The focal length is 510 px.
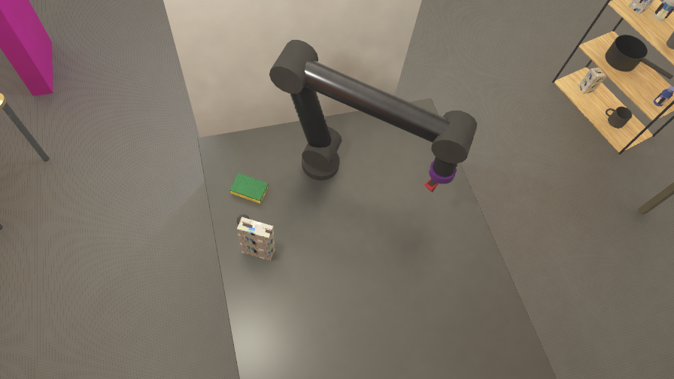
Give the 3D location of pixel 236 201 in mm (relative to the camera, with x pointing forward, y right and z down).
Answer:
(1596, -316, 39)

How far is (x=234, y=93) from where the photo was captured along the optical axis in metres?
1.972

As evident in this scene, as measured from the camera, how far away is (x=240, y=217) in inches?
60.19

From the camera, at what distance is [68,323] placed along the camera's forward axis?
208.5 cm

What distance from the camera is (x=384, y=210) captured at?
1625 millimetres

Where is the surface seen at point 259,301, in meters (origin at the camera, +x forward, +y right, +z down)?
(1.449, -0.220, 0.321)

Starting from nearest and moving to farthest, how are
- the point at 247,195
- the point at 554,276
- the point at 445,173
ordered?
the point at 445,173
the point at 247,195
the point at 554,276

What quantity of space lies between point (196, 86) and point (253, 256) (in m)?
0.738

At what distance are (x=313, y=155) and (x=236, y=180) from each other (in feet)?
0.858

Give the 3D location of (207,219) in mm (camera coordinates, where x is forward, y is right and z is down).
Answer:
(2359, -603, 142)

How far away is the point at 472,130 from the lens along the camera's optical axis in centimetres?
131.2

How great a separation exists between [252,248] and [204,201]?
102.1 cm

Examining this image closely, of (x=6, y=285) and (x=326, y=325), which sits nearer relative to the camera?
(x=326, y=325)

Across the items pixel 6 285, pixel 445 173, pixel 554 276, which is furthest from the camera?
pixel 554 276

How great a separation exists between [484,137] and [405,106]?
155.2 cm

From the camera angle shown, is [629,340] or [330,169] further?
[629,340]

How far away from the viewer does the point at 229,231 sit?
5.069 feet

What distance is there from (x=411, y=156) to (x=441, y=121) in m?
0.438

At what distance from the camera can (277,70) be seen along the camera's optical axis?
1.287 m

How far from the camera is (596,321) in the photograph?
89.77 inches

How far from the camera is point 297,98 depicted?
1.378 metres

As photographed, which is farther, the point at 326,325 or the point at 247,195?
the point at 247,195

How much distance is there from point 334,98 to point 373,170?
0.431m
